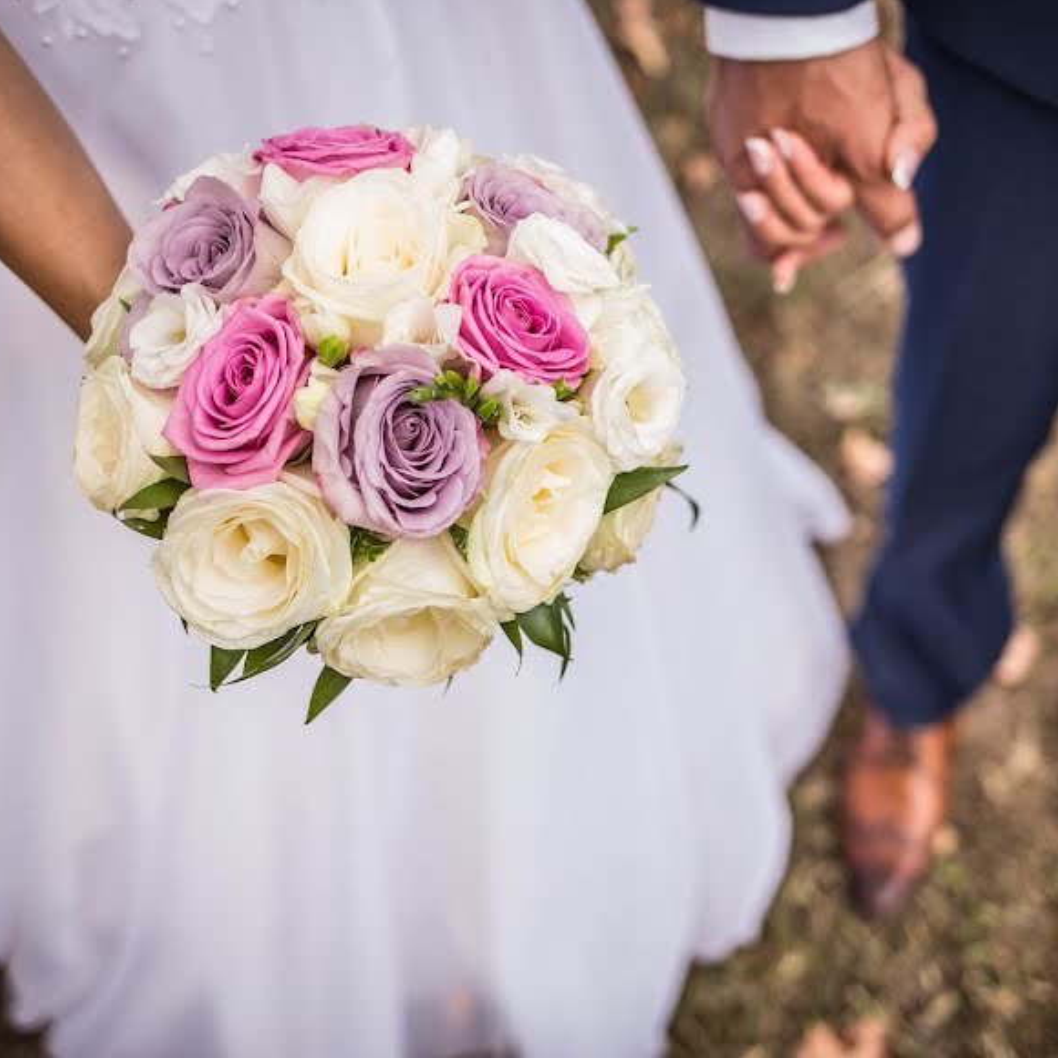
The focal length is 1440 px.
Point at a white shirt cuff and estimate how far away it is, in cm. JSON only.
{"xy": [788, 33], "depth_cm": 69.8}
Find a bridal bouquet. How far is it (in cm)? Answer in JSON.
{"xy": [380, 405], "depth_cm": 51.0}
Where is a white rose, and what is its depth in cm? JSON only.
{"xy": [378, 245], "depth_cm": 53.7}
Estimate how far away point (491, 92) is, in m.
0.805
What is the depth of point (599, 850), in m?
0.917
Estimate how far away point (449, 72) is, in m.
0.778
